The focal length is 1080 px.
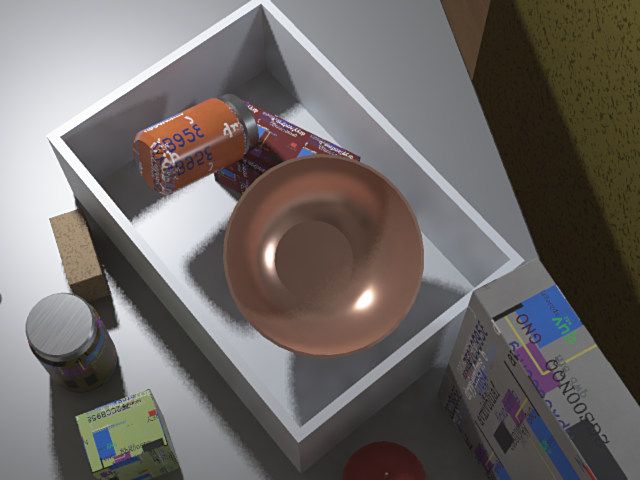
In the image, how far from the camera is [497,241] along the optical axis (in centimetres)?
97.0

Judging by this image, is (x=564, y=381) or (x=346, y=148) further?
(x=346, y=148)

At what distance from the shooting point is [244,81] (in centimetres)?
117.4

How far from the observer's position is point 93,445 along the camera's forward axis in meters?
0.93

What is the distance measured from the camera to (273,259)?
1023 mm

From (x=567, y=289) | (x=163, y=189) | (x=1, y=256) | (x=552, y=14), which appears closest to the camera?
(x=163, y=189)

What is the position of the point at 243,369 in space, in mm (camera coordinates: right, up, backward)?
(-65, -111, -921)

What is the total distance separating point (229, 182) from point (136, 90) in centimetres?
13.7

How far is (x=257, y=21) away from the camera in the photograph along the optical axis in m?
1.10

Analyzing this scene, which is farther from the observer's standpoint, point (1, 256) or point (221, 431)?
point (1, 256)

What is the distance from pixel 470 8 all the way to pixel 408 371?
4.218 feet

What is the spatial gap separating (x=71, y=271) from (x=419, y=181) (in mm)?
345

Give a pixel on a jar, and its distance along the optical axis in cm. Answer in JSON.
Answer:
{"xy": [195, 143], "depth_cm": 98.2}

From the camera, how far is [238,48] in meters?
1.11

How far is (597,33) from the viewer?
122.6 cm

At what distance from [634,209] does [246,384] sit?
0.55 metres

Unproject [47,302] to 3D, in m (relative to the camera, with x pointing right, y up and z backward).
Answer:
(-0.244, -0.056, -0.962)

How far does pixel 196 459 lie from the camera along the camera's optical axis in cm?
101.0
